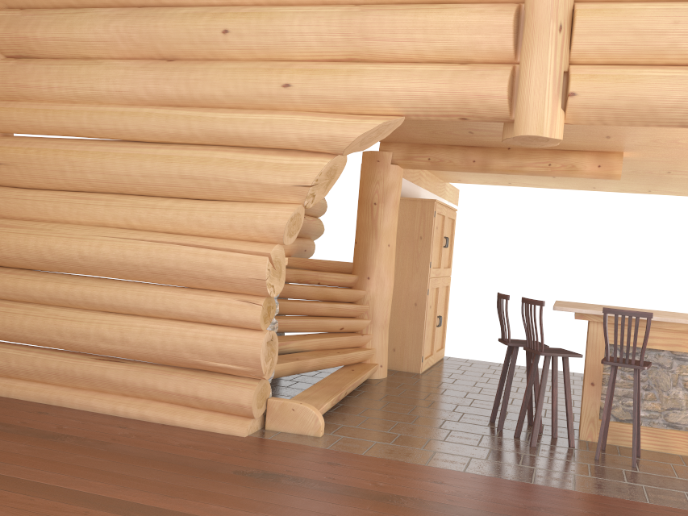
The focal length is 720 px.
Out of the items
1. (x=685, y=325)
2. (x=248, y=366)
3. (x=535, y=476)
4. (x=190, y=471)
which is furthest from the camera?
(x=685, y=325)

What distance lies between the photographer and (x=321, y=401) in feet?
21.9

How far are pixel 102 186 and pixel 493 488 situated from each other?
430 centimetres

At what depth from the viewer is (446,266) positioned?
11228 millimetres

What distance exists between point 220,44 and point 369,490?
388cm

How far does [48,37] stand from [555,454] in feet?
19.5

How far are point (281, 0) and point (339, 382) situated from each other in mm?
3901

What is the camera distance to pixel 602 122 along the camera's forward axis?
5330 mm

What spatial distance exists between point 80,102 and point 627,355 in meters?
5.43

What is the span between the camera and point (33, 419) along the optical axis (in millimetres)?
6050

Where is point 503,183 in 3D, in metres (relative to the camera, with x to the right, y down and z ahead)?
(2.90, -1.35, 12.86)

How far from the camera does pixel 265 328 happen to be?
6.12m

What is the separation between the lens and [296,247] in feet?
32.1

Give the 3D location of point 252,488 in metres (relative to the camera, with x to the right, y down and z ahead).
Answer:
(-0.60, 1.53, 4.80)

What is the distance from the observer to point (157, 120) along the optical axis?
6.39 m

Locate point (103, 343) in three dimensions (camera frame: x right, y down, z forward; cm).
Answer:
(-214, 76, 647)

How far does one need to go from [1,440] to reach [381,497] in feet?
9.42

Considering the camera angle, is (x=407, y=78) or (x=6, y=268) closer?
(x=407, y=78)

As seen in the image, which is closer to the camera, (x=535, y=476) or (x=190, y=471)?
(x=190, y=471)

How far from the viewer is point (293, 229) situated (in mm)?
6210

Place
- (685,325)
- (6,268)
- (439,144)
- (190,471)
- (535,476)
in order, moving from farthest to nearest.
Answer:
(439,144)
(6,268)
(685,325)
(535,476)
(190,471)

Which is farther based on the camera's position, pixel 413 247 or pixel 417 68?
pixel 413 247

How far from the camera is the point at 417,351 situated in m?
9.84
